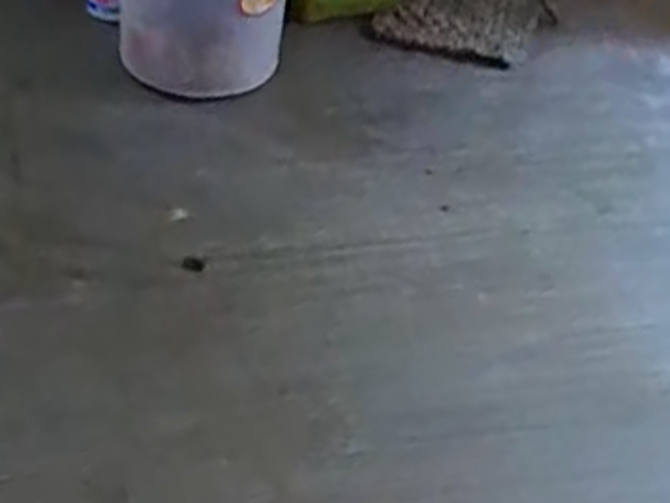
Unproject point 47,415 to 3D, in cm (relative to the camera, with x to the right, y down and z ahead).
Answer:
(-16.3, 9.3, 60.5)

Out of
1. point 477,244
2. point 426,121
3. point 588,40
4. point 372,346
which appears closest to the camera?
point 372,346

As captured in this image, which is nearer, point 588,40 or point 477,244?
point 477,244

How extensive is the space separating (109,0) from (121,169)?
20.3 cm

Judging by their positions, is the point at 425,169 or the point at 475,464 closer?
the point at 475,464

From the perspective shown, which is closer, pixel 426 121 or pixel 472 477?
pixel 472 477

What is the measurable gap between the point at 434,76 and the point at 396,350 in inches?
12.69

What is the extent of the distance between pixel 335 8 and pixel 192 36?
7.01 inches

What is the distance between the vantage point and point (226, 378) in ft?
2.115

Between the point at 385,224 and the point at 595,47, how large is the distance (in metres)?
0.317

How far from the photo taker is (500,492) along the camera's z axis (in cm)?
60.9

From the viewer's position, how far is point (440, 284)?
74.0 cm

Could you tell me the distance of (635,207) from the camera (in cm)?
82.4

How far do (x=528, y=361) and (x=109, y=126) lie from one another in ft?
1.197

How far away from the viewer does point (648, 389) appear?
0.678 meters

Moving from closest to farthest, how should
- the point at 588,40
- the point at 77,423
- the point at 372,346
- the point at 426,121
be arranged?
the point at 77,423, the point at 372,346, the point at 426,121, the point at 588,40

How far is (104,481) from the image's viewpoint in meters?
0.573

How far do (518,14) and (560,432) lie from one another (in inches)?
18.69

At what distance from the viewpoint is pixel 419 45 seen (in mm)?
955

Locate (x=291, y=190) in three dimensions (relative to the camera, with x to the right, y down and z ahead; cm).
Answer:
(-3.2, -4.4, 79.9)

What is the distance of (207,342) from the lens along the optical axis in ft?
2.181

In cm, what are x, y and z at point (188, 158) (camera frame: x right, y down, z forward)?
(-10.9, -6.9, 81.4)

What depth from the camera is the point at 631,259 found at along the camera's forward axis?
775 millimetres
